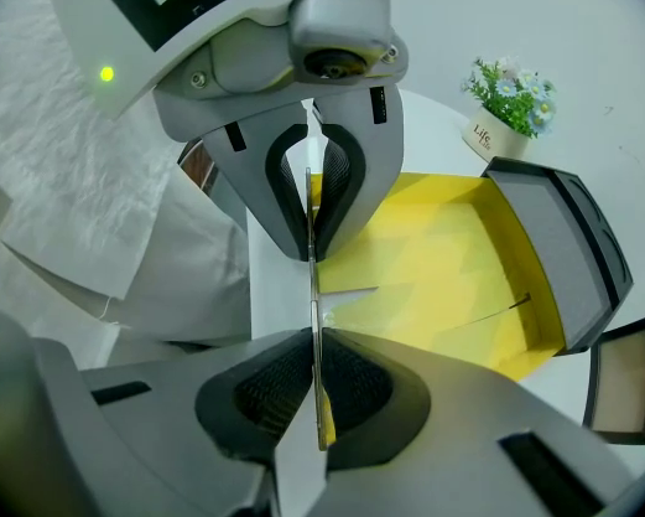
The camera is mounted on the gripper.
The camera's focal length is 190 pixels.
Question: Looking at this photo, what's the depth of pixel <354, 208>?
Answer: 0.119 metres

Question: How far back from the lens is pixel <365, 167>?
Answer: 0.103 metres

Question: Compute the depth of pixel <370, 187> in camera coordinates.
Answer: 0.110 metres

Question: How far from the camera would you say pixel <365, 349> is?
Answer: 0.068 metres

Question: Tell me how far into the scene pixel <431, 155> sits, measured from the camera.
Answer: 0.261 metres

Question: For the log: distance between pixel <354, 208> and pixel <365, 167>?
Answer: 0.027 metres

